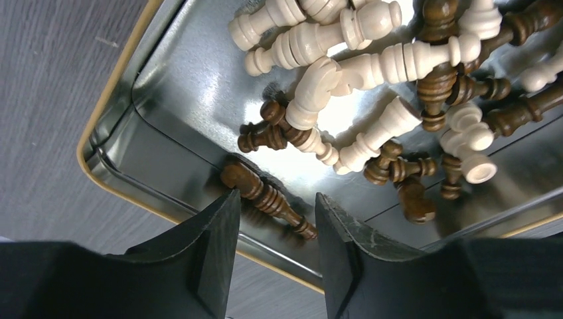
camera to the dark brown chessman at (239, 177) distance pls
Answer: 18 cm
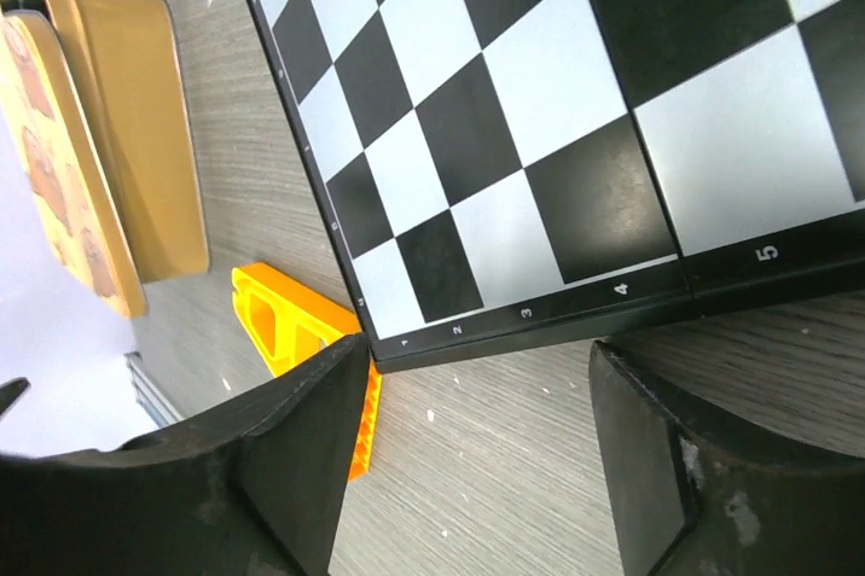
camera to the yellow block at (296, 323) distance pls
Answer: 26 cm
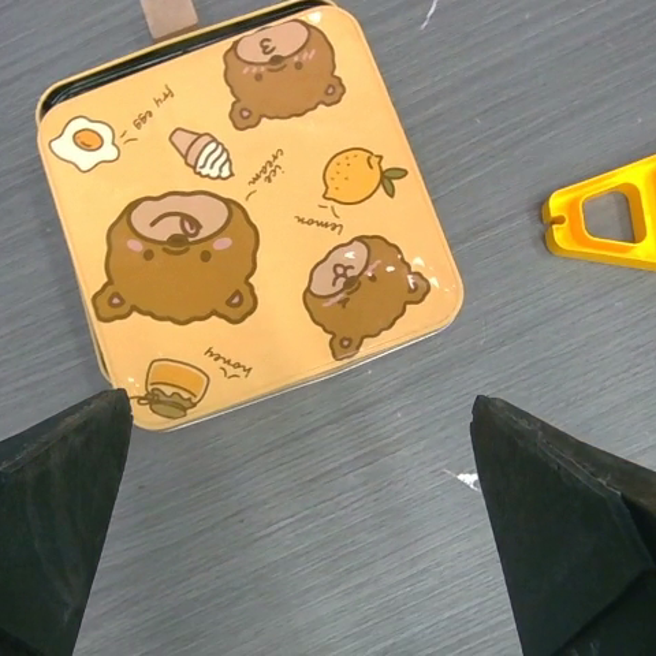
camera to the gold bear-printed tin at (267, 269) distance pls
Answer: 30 cm
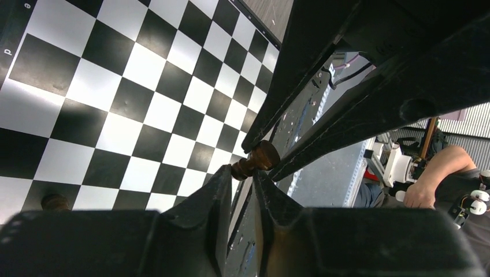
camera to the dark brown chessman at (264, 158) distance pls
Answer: 12 cm
